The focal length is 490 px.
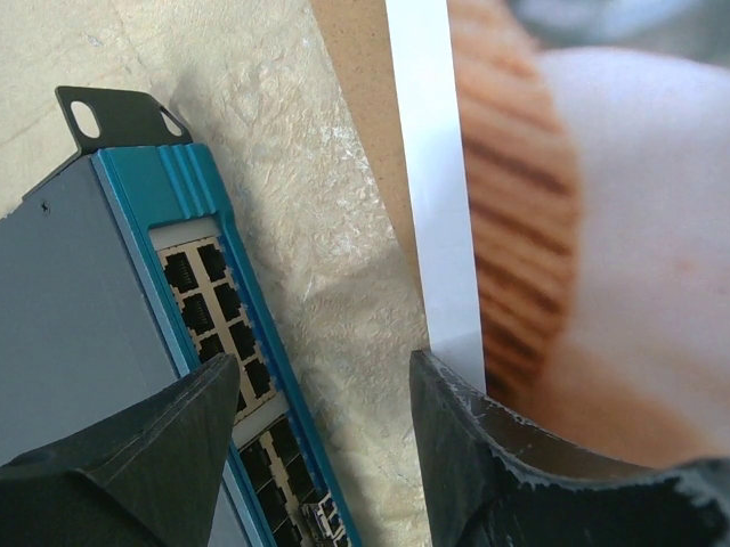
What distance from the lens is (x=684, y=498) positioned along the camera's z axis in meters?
0.036

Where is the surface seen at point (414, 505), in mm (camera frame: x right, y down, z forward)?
(17, 79, 167)

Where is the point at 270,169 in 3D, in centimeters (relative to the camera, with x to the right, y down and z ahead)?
(-3.1, -3.4, 16.0)

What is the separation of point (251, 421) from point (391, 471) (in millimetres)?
51

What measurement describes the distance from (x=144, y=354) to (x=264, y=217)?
0.191 ft

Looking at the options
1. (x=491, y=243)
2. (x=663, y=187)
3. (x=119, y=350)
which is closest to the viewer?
(x=663, y=187)

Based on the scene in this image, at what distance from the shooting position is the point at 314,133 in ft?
0.489

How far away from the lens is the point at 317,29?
0.458 ft

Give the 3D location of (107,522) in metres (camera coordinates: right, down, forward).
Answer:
(-0.035, 0.034, 0.064)

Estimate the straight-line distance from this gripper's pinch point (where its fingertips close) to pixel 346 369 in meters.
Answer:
0.020

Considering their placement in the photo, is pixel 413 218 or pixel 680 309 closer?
pixel 680 309

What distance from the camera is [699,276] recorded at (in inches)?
4.26

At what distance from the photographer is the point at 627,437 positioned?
0.408ft

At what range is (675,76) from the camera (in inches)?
3.99

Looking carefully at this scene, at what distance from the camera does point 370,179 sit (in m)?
0.144

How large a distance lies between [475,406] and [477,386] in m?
0.047

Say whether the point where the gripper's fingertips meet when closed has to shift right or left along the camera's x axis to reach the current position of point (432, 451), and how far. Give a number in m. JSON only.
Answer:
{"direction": "right", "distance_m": 0.028}

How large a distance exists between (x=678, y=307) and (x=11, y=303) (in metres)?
0.213

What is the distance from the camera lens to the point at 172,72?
169 millimetres

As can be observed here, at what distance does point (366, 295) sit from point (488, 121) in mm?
63

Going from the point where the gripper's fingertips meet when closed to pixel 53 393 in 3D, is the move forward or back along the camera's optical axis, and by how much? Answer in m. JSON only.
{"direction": "forward", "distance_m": 0.032}

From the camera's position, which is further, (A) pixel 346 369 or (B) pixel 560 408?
(A) pixel 346 369

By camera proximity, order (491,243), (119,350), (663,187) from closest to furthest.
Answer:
1. (663,187)
2. (491,243)
3. (119,350)

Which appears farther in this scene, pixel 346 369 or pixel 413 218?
pixel 346 369

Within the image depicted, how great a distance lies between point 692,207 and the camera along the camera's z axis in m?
0.106

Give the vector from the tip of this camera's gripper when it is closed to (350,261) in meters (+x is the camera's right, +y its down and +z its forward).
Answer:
(0.008, -0.030, 0.007)
